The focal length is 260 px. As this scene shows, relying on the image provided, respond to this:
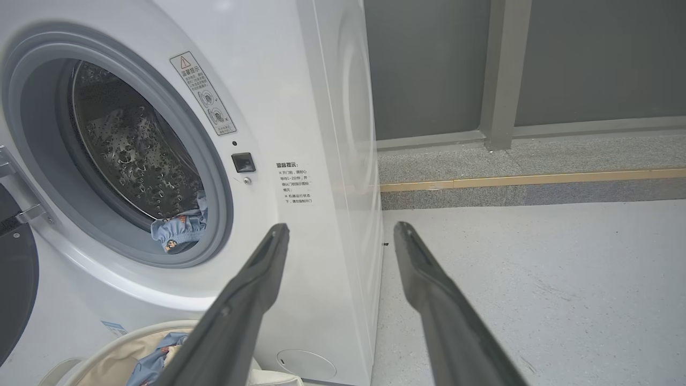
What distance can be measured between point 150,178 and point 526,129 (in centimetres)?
130.7

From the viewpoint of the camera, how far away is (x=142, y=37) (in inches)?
9.69

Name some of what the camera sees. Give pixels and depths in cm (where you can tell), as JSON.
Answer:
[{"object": "post", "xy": [501, 75], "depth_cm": 95.0}, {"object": "steel drum", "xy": [136, 154]}]

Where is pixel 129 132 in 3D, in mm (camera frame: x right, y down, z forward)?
(-373, -107, 455)

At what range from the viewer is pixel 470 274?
2.310ft

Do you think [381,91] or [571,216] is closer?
[571,216]

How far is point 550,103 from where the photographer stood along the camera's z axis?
1.030 metres

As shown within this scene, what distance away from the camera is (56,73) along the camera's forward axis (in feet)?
1.071

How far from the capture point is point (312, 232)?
0.997 ft

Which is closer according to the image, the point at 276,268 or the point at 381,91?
the point at 276,268

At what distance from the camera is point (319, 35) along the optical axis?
0.766 ft

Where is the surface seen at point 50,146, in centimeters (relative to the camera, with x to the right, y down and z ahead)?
(-44.1, -7.1, 38.0)

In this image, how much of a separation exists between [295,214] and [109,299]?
0.475 metres

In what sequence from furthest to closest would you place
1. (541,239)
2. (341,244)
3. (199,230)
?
(541,239), (199,230), (341,244)

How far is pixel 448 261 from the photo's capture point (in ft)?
2.479

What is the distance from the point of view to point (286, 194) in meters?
0.285

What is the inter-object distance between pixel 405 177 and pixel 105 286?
2.923 feet

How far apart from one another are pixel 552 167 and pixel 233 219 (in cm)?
103.1
